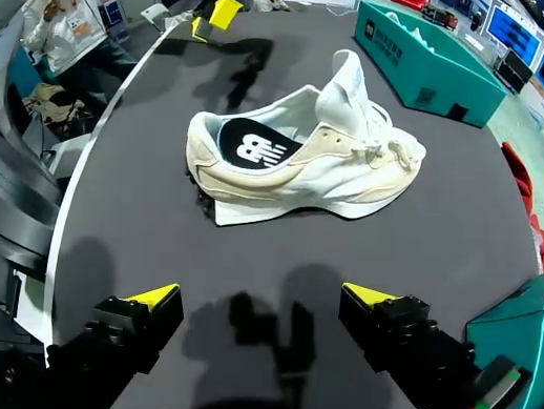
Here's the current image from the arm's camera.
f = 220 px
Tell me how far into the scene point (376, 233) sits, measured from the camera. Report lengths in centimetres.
24.8 cm
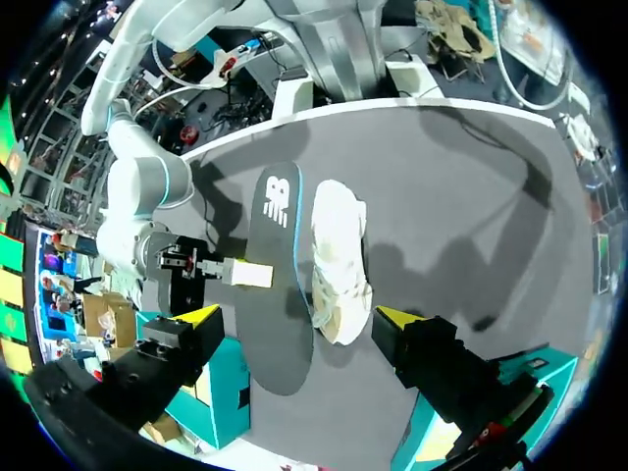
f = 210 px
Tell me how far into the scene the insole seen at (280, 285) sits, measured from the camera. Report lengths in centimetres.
20.2 cm
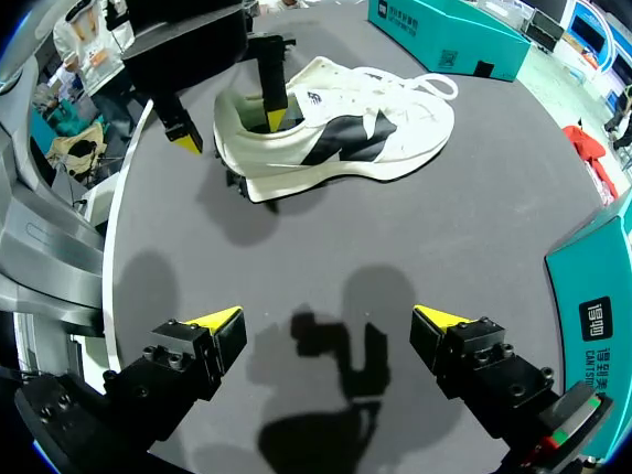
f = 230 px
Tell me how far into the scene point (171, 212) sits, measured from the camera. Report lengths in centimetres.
27.8 cm
